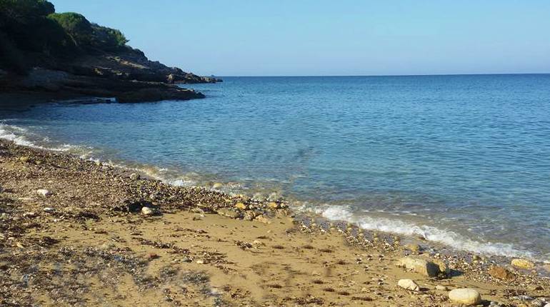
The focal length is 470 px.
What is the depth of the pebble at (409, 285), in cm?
686.7
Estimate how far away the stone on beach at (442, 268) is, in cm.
768.2
